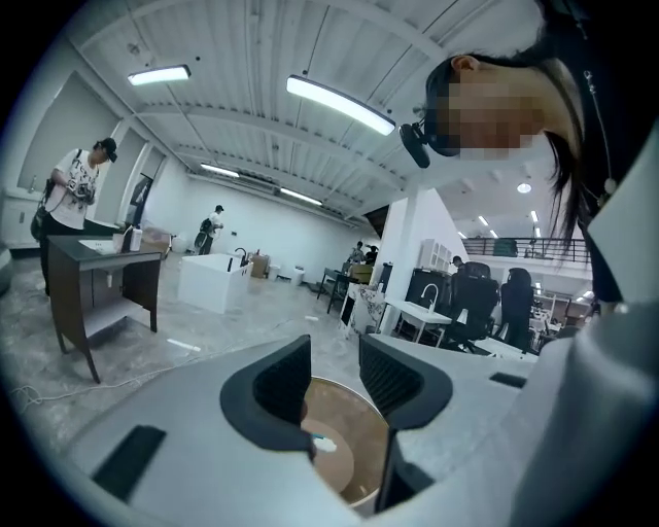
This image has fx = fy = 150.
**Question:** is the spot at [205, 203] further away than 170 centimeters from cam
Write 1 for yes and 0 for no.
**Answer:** 1

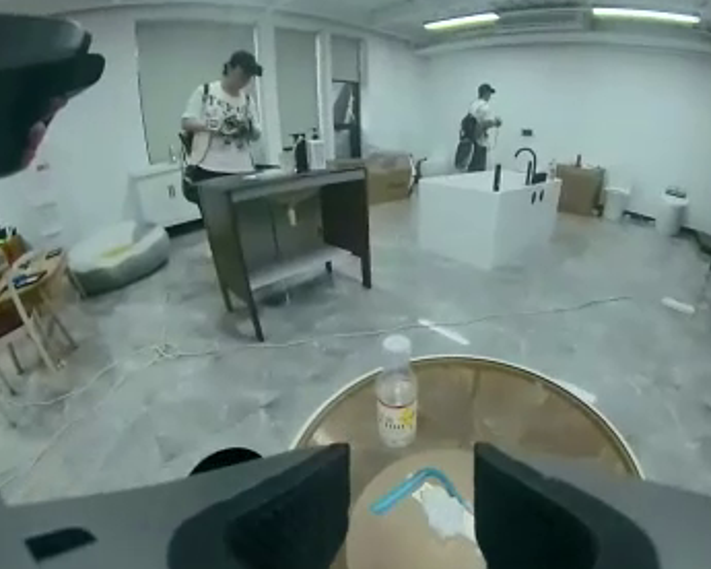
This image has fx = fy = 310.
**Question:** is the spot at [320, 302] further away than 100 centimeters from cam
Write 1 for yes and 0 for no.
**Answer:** 1

